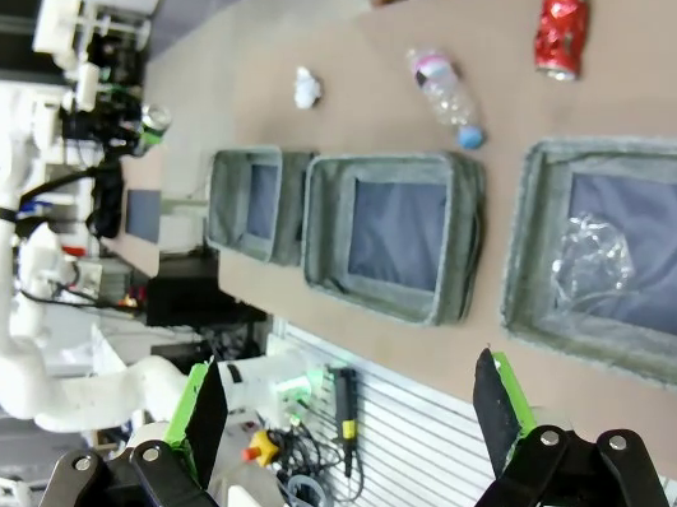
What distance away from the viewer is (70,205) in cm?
537.1

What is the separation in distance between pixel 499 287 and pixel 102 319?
110.11 inches

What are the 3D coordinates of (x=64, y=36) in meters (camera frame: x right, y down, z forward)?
(-3.201, -2.575, 4.428)

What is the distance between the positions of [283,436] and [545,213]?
3.021 ft

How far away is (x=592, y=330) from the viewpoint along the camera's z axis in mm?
472

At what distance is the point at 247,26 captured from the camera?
2.95 meters

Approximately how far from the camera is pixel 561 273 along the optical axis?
50.6 centimetres

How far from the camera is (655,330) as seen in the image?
0.42 m

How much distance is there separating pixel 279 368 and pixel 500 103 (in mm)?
788

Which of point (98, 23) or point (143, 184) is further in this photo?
point (98, 23)

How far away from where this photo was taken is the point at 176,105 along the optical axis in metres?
3.95

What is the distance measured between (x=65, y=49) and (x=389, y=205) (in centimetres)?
560.6

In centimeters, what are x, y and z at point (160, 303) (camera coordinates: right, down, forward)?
(-81.6, 23.4, 203.5)

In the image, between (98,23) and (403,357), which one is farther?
(98,23)

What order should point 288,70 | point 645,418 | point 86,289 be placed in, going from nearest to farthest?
point 645,418
point 288,70
point 86,289

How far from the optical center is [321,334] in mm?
862

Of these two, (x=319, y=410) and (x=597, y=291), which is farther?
(x=319, y=410)

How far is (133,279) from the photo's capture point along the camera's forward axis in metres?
2.21

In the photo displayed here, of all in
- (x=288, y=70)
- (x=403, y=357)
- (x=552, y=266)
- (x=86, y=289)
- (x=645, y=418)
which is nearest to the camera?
(x=645, y=418)

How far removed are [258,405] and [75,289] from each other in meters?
1.46

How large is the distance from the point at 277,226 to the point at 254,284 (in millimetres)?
262

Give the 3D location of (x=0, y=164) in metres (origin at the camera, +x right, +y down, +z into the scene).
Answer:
(-0.538, -0.141, 0.602)

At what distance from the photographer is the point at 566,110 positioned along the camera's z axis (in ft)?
1.65
